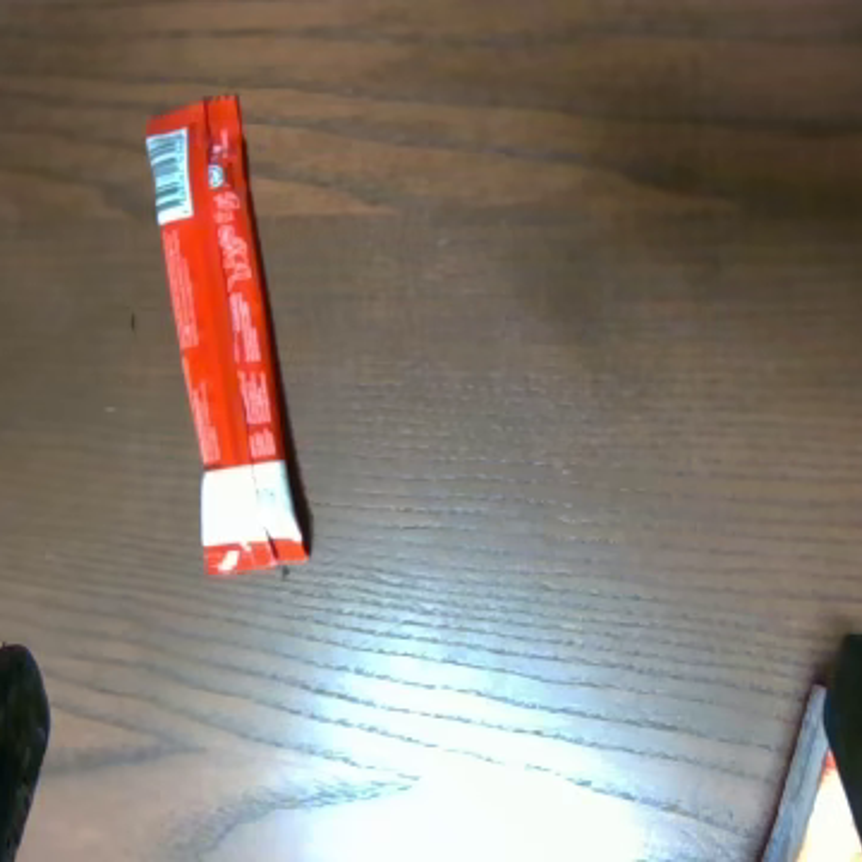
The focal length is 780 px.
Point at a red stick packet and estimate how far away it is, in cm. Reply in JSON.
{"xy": [226, 324], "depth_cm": 25.3}
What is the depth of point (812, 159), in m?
0.215
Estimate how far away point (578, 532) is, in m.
0.231
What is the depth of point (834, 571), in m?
0.214
